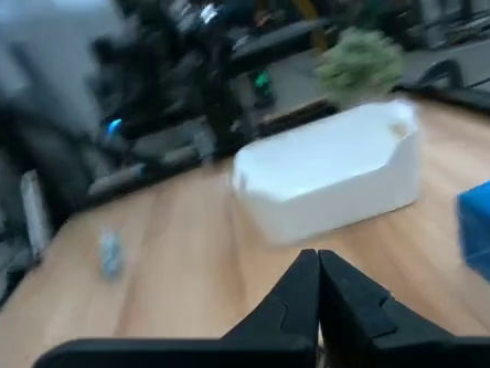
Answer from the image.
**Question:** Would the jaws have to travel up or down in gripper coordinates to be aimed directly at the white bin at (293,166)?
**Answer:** down

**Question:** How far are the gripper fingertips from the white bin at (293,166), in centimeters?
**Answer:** 36.2 centimeters

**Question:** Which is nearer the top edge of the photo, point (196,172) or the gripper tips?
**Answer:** point (196,172)

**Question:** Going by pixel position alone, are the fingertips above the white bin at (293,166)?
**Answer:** no

